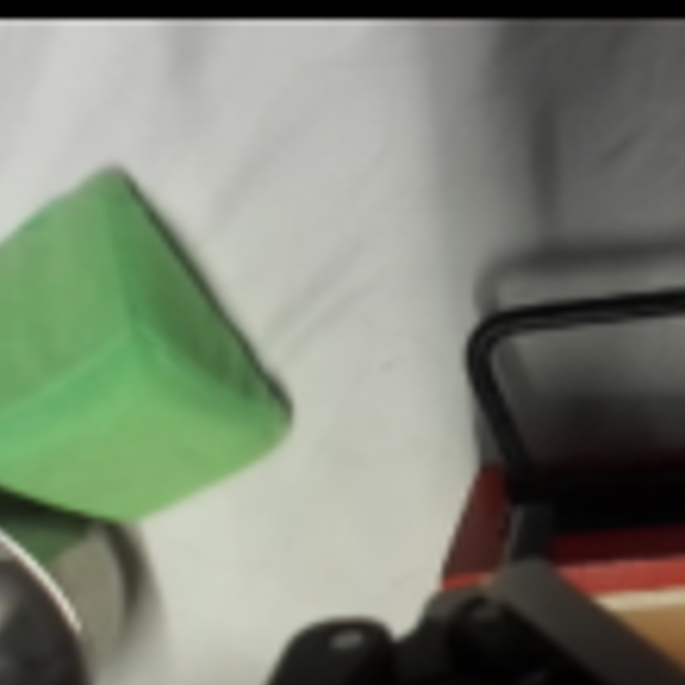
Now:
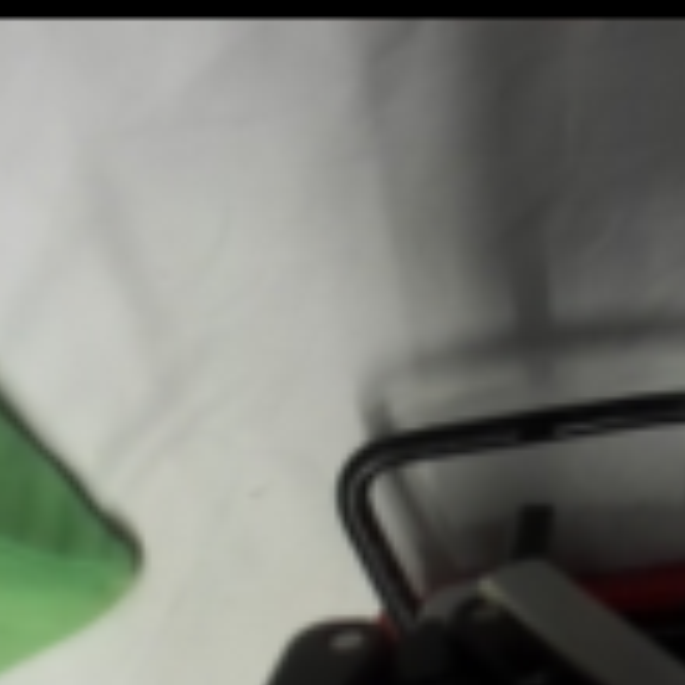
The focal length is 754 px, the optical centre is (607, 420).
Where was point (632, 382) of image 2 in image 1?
out of view
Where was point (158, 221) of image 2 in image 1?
[335, 137]
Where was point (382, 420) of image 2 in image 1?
[492, 303]
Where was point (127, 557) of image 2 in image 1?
[282, 412]
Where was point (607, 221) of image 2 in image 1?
[681, 153]
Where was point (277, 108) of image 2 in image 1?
[434, 52]
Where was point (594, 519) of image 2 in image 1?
[654, 402]
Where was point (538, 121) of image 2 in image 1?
[633, 70]
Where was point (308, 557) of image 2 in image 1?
[422, 422]
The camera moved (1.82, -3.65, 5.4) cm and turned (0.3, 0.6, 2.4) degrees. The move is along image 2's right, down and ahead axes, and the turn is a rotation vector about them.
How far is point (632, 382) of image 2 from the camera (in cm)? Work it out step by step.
In image 1: out of view, so can't triangulate
Depth ≈ 21.3 cm
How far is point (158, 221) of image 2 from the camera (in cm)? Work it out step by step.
In image 1: (335, 137)
Lens distortion: small
Corrected for the turn = (335, 137) rotated by (-0.3, -0.6, -2.4) degrees = (315, 152)
Parallax in x = 315 − 158 = 157 px
Pixels from centre = 315 − 607 = -292 px
Depth = (focal length × move right − pixels from centre × move ahead) ÷ parallax = (754 × 1.82 − (-292) × 5.4) ÷ 157 = (1372.28 − (-1576.8)) ÷ 157 = 2949.08 ÷ 157 = 18.8 cm
